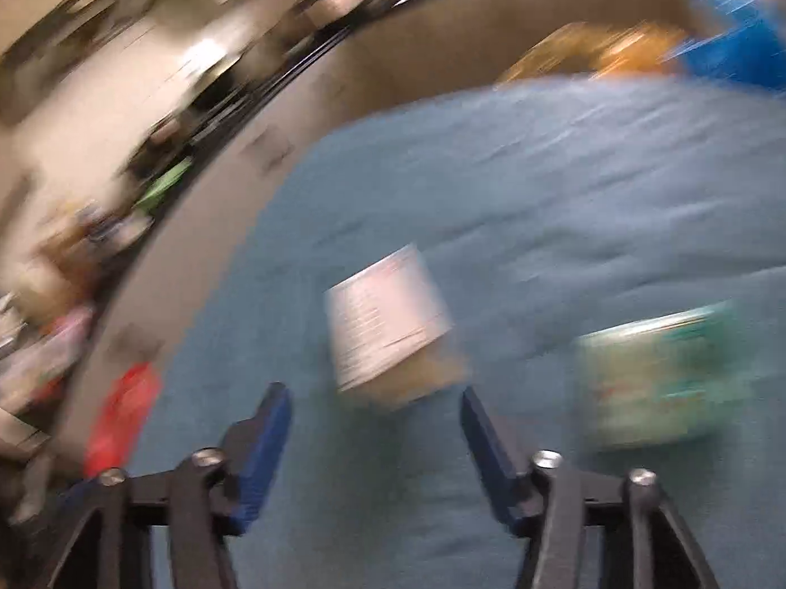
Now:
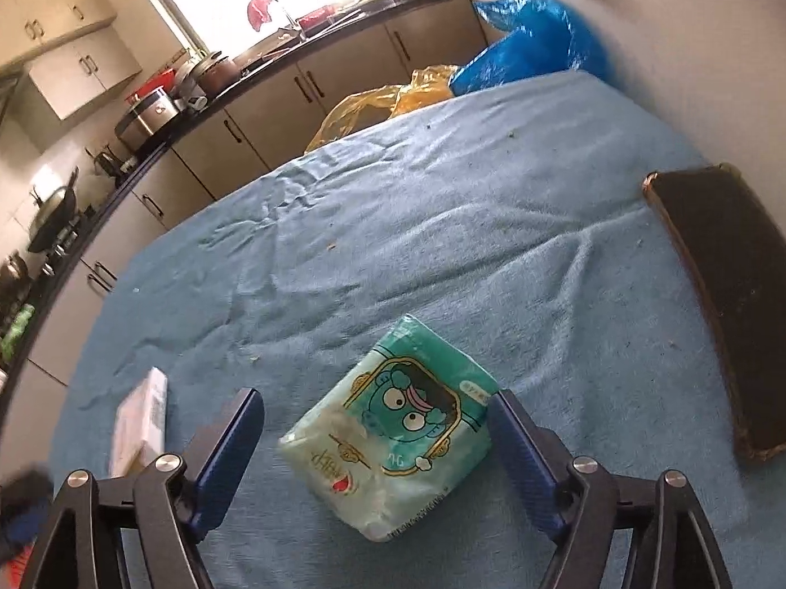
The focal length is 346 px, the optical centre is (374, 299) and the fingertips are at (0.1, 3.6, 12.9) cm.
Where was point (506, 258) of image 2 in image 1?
[765, 265]
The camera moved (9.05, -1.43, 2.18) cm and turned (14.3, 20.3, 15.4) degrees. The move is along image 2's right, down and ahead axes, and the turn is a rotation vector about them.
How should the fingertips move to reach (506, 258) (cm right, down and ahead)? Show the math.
Match in image 1: (765, 265)
Lens distortion: too large to triangulate
Depth ≈ 16.6 cm
Right of the camera ≈ 6.7 cm
Down from the camera ≈ -2.1 cm
From the fingertips = (right, down, depth) - fingertips = (6.7, -2.1, 16.6) - (0.1, 3.6, 12.9) = (6.6, -5.7, 3.7) cm
Between the fingers? no
